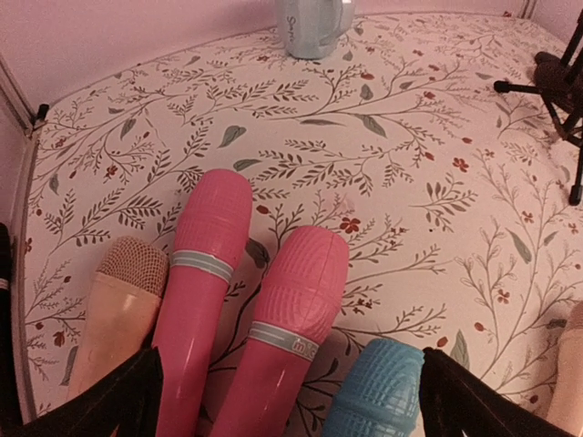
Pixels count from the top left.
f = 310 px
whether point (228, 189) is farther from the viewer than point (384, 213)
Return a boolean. False
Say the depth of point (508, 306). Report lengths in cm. About 17.8 centimetres
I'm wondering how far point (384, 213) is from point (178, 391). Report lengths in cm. About 18.0 centimetres
